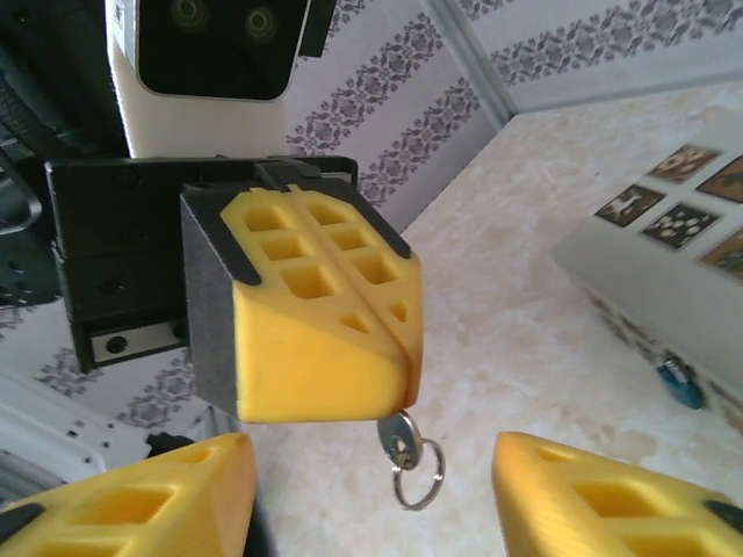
[request] Seen from the camera, does reaching the small silver key at (x=398, y=436) from its right put the hand between the tiny blue padlock at (x=677, y=383) and the small silver key at (x=398, y=436)?
[reply] Yes.
[request] Wedging a spacer between the tiny blue padlock at (x=677, y=383) and the small silver key at (x=398, y=436), should it be placed just right or left of the tiny blue padlock at (x=677, y=383) in the image?
[reply] Left.
[request] Poking the white box at (x=615, y=250) so it moves away from the image's vertical centre line: right or left side?
[reply] Left.
